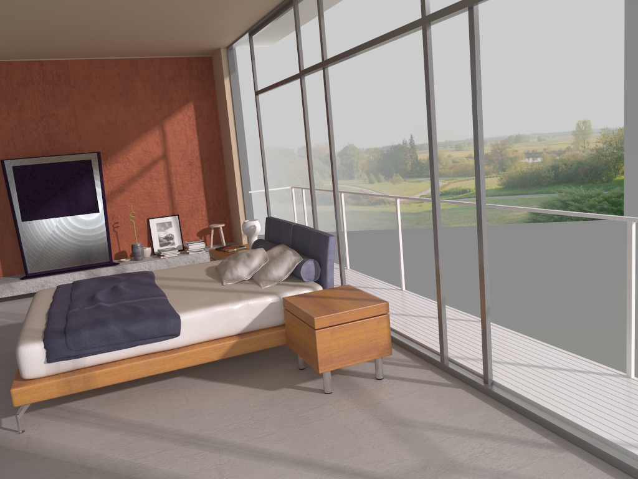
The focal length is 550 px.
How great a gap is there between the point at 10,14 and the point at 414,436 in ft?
17.1

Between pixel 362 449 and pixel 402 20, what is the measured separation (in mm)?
22813

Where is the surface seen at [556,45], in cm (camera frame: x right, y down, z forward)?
(933, -762, 2169)

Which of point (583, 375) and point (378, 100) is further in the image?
point (378, 100)

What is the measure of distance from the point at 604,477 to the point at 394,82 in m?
22.6

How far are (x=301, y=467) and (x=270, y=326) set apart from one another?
148cm

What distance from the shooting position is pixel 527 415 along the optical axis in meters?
3.21

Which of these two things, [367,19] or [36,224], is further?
[367,19]

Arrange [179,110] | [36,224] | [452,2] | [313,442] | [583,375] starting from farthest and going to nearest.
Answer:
[452,2]
[179,110]
[36,224]
[583,375]
[313,442]

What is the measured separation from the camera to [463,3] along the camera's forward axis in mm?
3200

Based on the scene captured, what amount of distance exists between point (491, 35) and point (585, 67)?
150 inches

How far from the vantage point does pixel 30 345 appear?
3.64 meters

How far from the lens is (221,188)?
28.6 feet

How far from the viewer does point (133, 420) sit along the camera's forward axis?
144 inches

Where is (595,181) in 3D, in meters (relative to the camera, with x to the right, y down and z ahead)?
(11.11, -2.32, 22.21)

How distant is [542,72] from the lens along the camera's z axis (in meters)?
22.0

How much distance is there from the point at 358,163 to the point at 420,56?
517cm

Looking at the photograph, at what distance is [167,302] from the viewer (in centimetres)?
432

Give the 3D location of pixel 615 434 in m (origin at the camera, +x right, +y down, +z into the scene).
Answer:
(1.53, 1.00, 2.84)

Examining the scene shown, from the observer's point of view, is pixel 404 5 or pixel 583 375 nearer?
pixel 583 375

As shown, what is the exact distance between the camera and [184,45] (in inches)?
295

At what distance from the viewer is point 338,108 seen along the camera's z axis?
24574mm

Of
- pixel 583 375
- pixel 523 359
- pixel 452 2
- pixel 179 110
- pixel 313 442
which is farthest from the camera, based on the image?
pixel 452 2
